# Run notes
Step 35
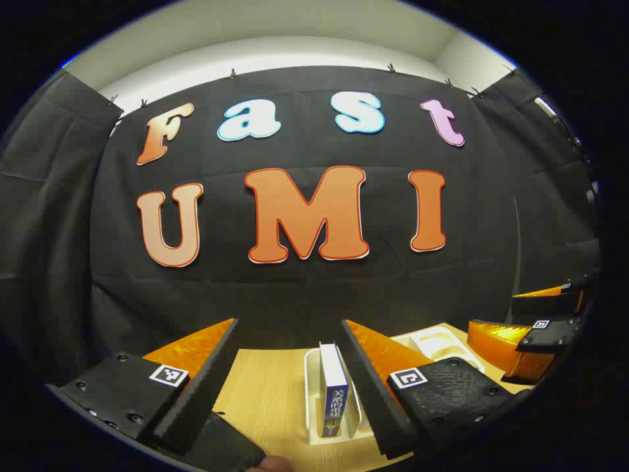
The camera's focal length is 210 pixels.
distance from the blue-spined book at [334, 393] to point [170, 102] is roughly 46.0 inches
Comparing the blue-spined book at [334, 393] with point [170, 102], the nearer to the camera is the blue-spined book at [334, 393].
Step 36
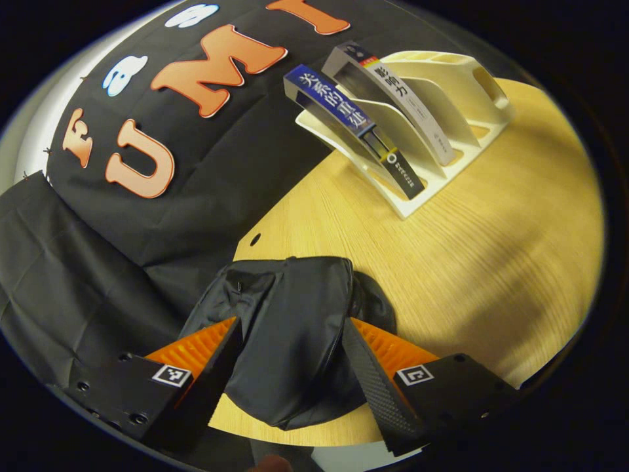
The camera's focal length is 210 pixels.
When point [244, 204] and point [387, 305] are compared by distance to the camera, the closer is point [387, 305].
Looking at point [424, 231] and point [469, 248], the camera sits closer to point [469, 248].
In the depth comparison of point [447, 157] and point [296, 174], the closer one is point [447, 157].
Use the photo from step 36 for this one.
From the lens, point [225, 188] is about 25.6 inches away.
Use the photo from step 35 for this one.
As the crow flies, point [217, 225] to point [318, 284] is 14.7 inches.
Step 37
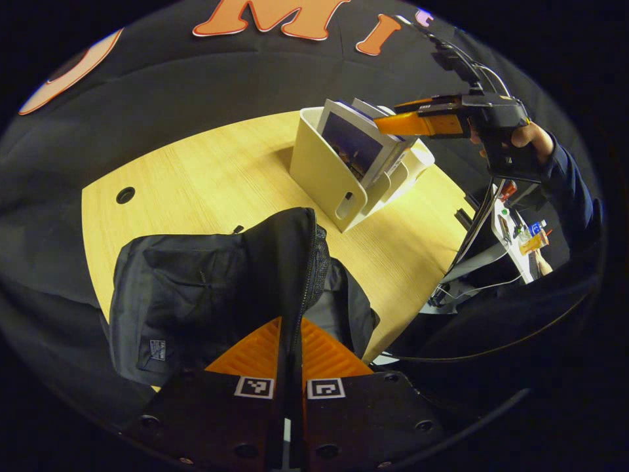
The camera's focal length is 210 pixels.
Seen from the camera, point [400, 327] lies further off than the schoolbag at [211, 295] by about 4.4 inches.
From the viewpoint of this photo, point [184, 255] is 10.9 inches away.
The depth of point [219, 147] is 20.0 inches.
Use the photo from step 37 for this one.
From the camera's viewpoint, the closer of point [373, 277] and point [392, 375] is point [392, 375].
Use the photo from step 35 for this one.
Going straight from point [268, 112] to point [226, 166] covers 10.2 inches.
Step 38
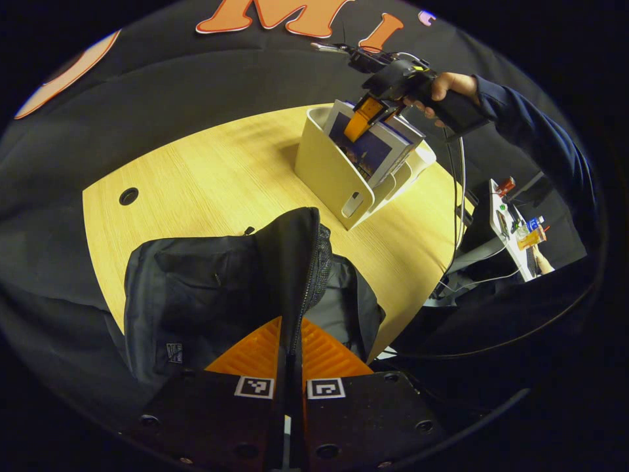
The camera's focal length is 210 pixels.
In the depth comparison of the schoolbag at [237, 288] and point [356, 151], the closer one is the schoolbag at [237, 288].
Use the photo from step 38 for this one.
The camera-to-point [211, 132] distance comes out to 20.4 inches.
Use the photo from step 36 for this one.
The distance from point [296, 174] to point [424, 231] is 20.7 inches.
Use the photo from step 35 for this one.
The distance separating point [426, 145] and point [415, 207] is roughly 10.4 inches.
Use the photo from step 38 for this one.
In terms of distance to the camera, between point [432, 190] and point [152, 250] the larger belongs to point [432, 190].
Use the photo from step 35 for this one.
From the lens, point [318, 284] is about 24.4 inches away.
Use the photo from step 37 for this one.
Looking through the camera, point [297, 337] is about 4.2 inches away.
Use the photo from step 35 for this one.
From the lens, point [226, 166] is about 23.1 inches away.
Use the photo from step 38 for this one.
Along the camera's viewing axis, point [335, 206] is 18.4 inches out.
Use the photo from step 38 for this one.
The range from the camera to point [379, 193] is 18.5 inches.
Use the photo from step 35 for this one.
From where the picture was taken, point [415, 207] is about 24.9 inches away.
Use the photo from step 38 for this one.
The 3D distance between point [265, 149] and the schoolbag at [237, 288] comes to 17.6 inches.
